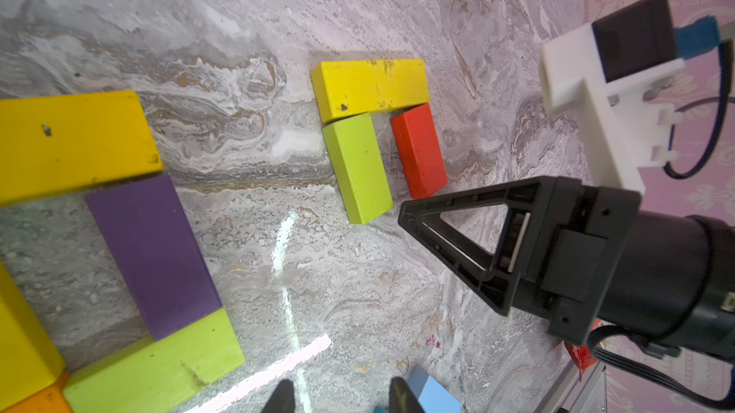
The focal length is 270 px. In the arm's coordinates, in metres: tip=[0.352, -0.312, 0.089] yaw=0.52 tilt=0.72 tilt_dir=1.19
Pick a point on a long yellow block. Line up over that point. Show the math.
Long yellow block: pixel (35, 148)
Going straight down, the gripper lands at: (268, 325)
Gap right in the image ≈ -0.085 m
Gap up in the image ≈ 0.079 m
Image right, in the arm's axes = (cos(yaw), sin(yaw)) = (cos(0.52), sin(0.52)) = (0.868, 0.497)
Image up, in the arm's axes = (-sin(yaw), cos(yaw)) = (-0.497, 0.868)
Move = gap right * image right + gap up * image up = -0.085 * (0.868, 0.497) + 0.079 * (-0.497, 0.868) = (-0.113, 0.026) m
New position = tip + move = (0.352, -0.312) + (-0.113, 0.026) = (0.239, -0.286) m
Distance to move = sqrt((-0.113)^2 + 0.026^2) = 0.116 m
Already lined up (within 0.02 m)? 0.116 >= 0.02, so no
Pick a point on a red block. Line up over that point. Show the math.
Red block: pixel (414, 133)
Going straight down, the gripper lands at: (268, 325)
Gap right in the image ≈ 0.102 m
Gap up in the image ≈ 0.114 m
Image right, in the arm's axes = (cos(yaw), sin(yaw)) = (cos(0.52), sin(0.52)) = (0.868, 0.497)
Image up, in the arm's axes = (-sin(yaw), cos(yaw)) = (-0.497, 0.868)
Move = gap right * image right + gap up * image up = 0.102 * (0.868, 0.497) + 0.114 * (-0.497, 0.868) = (0.032, 0.150) m
New position = tip + move = (0.352, -0.312) + (0.032, 0.150) = (0.384, -0.162) m
Distance to move = sqrt(0.032^2 + 0.150^2) = 0.153 m
Already lined up (within 0.02 m)? 0.153 >= 0.02, so no
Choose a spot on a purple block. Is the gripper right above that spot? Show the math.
Purple block: pixel (138, 214)
Going straight down, the gripper lands at: (268, 325)
Gap right in the image ≈ -0.058 m
Gap up in the image ≈ 0.058 m
Image right, in the arm's axes = (cos(yaw), sin(yaw)) = (cos(0.52), sin(0.52)) = (0.868, 0.497)
Image up, in the arm's axes = (-sin(yaw), cos(yaw)) = (-0.497, 0.868)
Move = gap right * image right + gap up * image up = -0.058 * (0.868, 0.497) + 0.058 * (-0.497, 0.868) = (-0.079, 0.022) m
New position = tip + move = (0.352, -0.312) + (-0.079, 0.022) = (0.273, -0.290) m
Distance to move = sqrt((-0.079)^2 + 0.022^2) = 0.082 m
Lined up (within 0.02 m)? 0.082 >= 0.02, so no
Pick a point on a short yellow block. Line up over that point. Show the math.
Short yellow block: pixel (27, 360)
Going straight down, the gripper lands at: (268, 325)
Gap right in the image ≈ -0.090 m
Gap up in the image ≈ 0.010 m (measured parallel to the ground, though from here the point appears below the landing spot)
Image right, in the arm's axes = (cos(yaw), sin(yaw)) = (cos(0.52), sin(0.52)) = (0.868, 0.497)
Image up, in the arm's axes = (-sin(yaw), cos(yaw)) = (-0.497, 0.868)
Move = gap right * image right + gap up * image up = -0.090 * (0.868, 0.497) + 0.010 * (-0.497, 0.868) = (-0.083, -0.036) m
New position = tip + move = (0.352, -0.312) + (-0.083, -0.036) = (0.269, -0.348) m
Distance to move = sqrt((-0.083)^2 + (-0.036)^2) = 0.090 m
Already lined up (within 0.02 m)? 0.090 >= 0.02, so no
